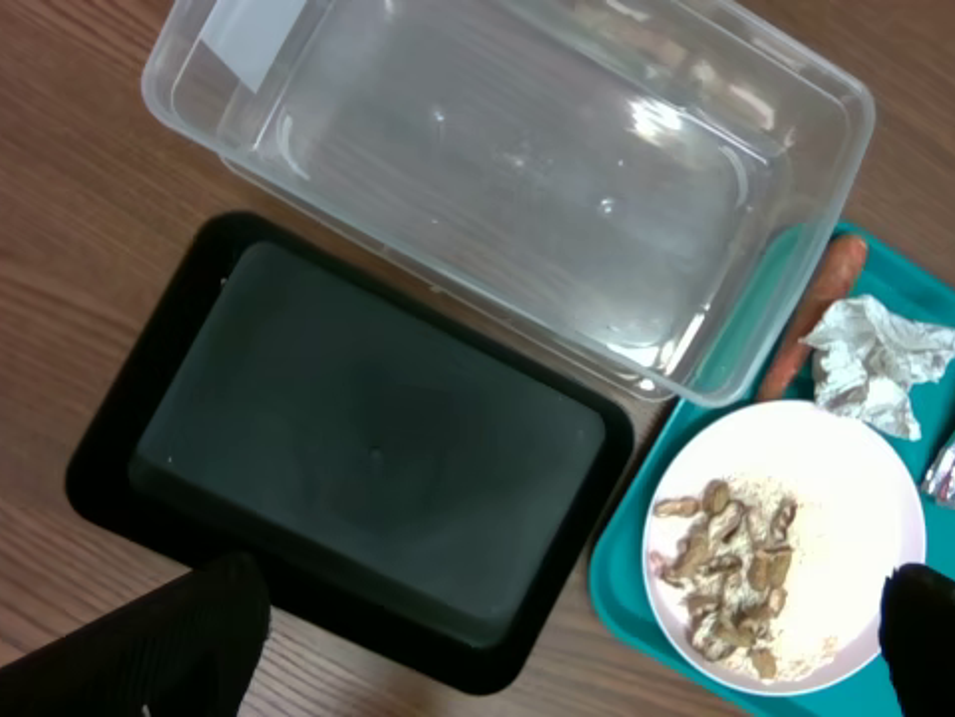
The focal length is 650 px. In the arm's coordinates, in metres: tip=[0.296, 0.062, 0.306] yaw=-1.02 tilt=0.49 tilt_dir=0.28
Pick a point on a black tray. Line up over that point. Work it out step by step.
Black tray: at (325, 435)
Spot straight below the gripper: (503, 422)
Gap right in the picture ≈ -0.107 m
Gap up in the picture ≈ -0.007 m
Picture right, in the arm's axes = (cos(yaw), sin(yaw)) = (cos(-1.02), sin(-1.02)) = (0.523, -0.852)
Picture up, in the arm's axes = (-sin(yaw), cos(yaw)) = (0.852, 0.523)
Move = gap right · picture right + gap up · picture up = -0.107 · (0.523, -0.852) + (-0.007) · (0.852, 0.523) = (-0.062, 0.088) m
New position = tip + move = (0.296, 0.062) + (-0.062, 0.088) = (0.234, 0.150) m
Length of the move = √((-0.062)² + 0.088²) = 0.108 m
Lined up before moving (within 0.02 m)? 0.108 ≥ 0.02, so no
